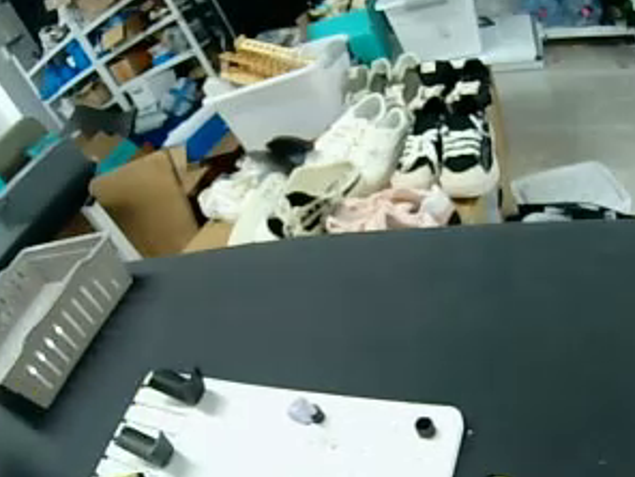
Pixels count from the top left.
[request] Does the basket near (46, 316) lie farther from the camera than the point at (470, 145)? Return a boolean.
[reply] False
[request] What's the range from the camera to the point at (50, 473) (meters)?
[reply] 0.367 meters.
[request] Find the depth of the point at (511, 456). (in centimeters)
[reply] 22.9 centimeters.
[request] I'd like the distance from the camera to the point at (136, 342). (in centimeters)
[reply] 47.5 centimeters.
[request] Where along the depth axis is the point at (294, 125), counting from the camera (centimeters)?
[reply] 128.8 centimeters.
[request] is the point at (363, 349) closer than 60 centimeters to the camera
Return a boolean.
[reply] True
